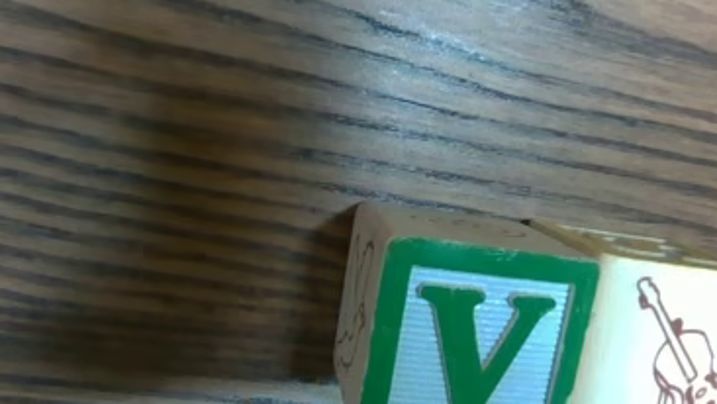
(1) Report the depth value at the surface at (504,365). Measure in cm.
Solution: 8.3 cm
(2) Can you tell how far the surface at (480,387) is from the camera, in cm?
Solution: 8.3 cm
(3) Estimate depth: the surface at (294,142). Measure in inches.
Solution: 4.2 in
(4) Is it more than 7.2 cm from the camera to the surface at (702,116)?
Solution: Yes
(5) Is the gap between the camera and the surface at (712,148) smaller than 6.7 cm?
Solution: No
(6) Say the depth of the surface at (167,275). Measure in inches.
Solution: 4.2 in
